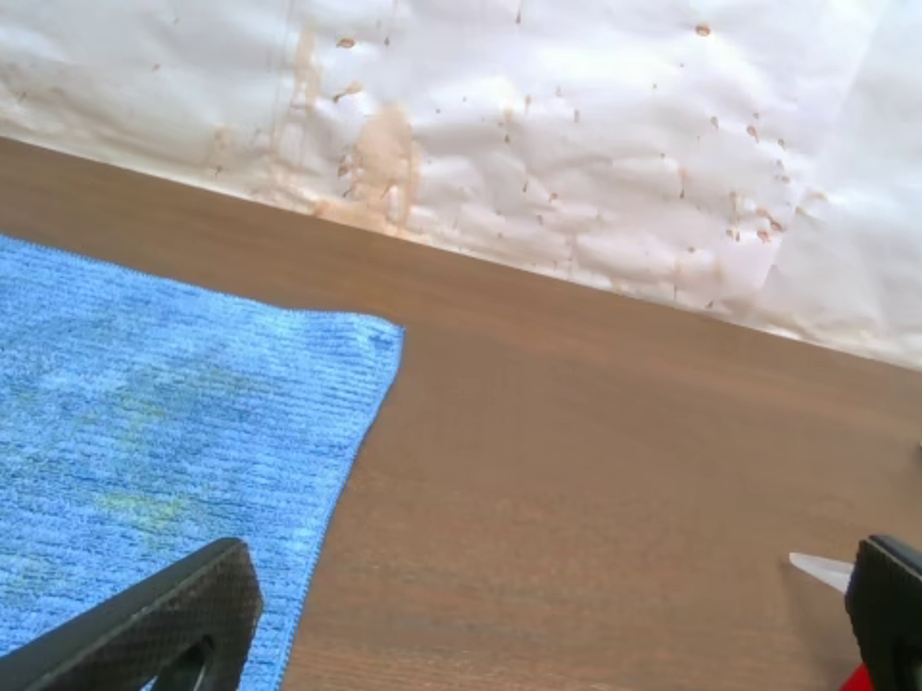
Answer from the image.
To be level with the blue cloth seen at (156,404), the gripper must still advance 20 centimeters.
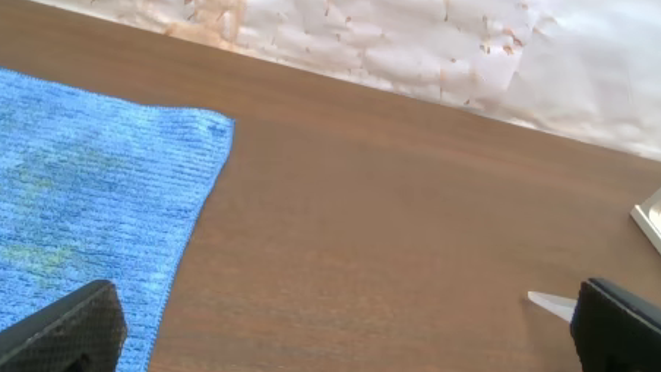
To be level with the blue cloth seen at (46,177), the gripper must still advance 20 centimeters.
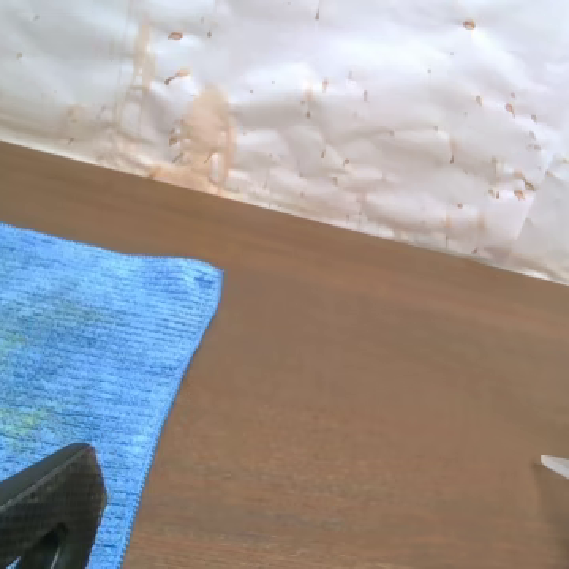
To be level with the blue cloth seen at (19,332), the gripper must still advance 20 centimeters.
